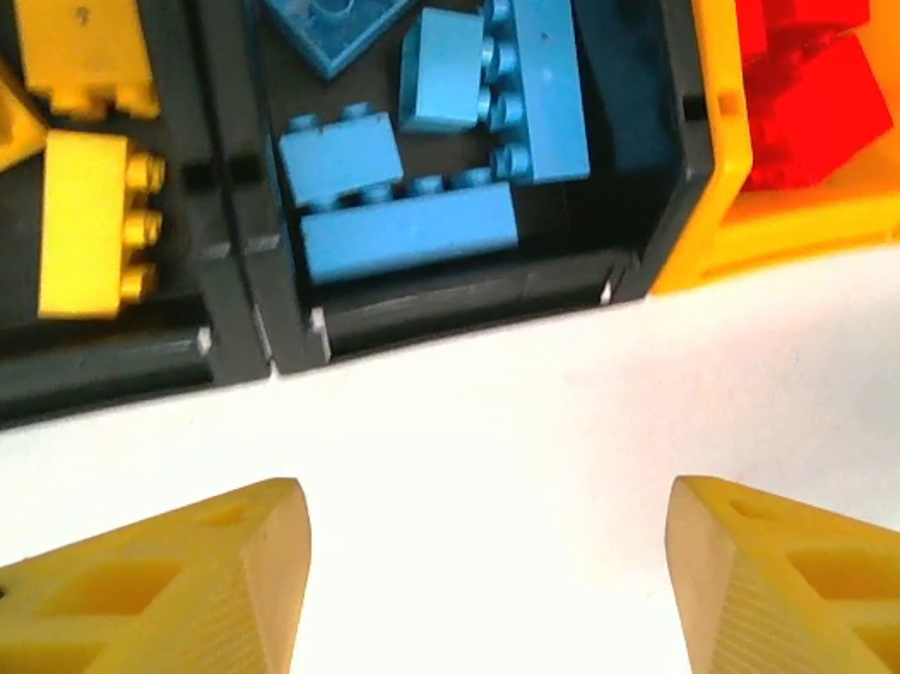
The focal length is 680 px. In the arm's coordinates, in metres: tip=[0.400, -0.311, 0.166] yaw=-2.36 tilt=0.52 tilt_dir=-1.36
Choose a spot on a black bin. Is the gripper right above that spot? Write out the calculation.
Black bin: at (74, 368)
Going straight down, the gripper lands at: (363, 357)
Offset right in the picture ≈ -0.079 m
Offset up in the picture ≈ 0.007 m
Picture right, in the arm's axes = (cos(yaw), sin(yaw)) = (cos(-2.36), sin(-2.36)) = (-0.710, -0.704)
Picture up, in the arm's axes = (-sin(yaw), cos(yaw)) = (0.704, -0.710)
Move = offset right * picture right + offset up * picture up = -0.079 * (-0.710, -0.704) + 0.007 * (0.704, -0.710) = (0.061, 0.051) m
Goal = tip + move = (0.400, -0.311) + (0.061, 0.051) = (0.461, -0.260) m
Length of the move = sqrt(0.061^2 + 0.051^2) = 0.080 m
Lined up (within 0.02 m)? 0.080 >= 0.02, so no
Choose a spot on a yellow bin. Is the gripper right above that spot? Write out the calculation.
Yellow bin: at (827, 216)
Going straight down, the gripper lands at: (363, 357)
Offset right in the picture ≈ 0.152 m
Offset up in the picture ≈ 0.045 m
Picture right, in the arm's axes = (cos(yaw), sin(yaw)) = (cos(-2.36), sin(-2.36)) = (-0.710, -0.704)
Picture up, in the arm's axes = (-sin(yaw), cos(yaw)) = (0.704, -0.710)
Move = offset right * picture right + offset up * picture up = 0.152 * (-0.710, -0.704) + 0.045 * (0.704, -0.710) = (-0.076, -0.139) m
Goal = tip + move = (0.400, -0.311) + (-0.076, -0.139) = (0.324, -0.450) m
Length of the move = sqrt((-0.076)^2 + (-0.139)^2) = 0.158 m
Lined up (within 0.02 m)? 0.158 >= 0.02, so no
